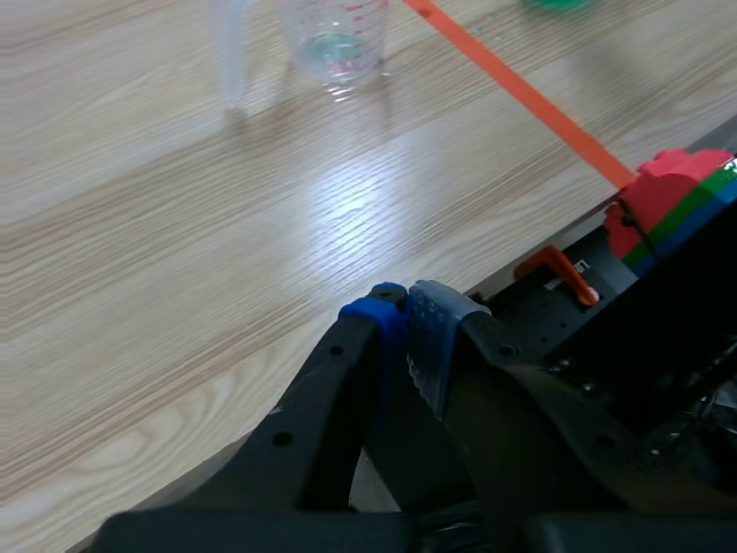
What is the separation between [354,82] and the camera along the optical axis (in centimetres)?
35.0

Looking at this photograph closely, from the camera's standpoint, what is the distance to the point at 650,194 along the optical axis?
0.285 meters

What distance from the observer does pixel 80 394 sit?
24.3cm

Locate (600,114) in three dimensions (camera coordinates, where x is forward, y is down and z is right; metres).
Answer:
(0.340, -0.130, 0.172)

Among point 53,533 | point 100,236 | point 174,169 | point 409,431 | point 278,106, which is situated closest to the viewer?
point 53,533

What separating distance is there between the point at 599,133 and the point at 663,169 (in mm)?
70

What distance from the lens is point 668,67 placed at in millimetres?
362

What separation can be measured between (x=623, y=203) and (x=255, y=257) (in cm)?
24.6

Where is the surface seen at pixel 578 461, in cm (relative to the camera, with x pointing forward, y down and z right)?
(6.3, 2.5, 2.9)

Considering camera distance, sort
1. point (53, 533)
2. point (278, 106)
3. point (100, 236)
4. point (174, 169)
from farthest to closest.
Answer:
point (278, 106)
point (174, 169)
point (100, 236)
point (53, 533)

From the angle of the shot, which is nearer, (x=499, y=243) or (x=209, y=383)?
(x=209, y=383)

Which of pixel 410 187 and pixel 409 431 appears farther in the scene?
pixel 409 431

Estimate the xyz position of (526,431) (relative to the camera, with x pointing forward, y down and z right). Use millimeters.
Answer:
(76, 25, 26)

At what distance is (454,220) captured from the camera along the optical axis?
296 mm

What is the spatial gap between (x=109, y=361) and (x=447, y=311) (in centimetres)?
22.2

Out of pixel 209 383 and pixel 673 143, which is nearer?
pixel 209 383

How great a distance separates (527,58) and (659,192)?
162 mm

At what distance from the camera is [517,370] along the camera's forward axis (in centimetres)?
8.3

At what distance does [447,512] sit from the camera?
0.414 metres

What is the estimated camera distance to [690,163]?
0.878ft

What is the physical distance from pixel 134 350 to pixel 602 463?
0.255 meters

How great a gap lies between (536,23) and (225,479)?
44.0cm

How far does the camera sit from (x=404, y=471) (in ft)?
1.495
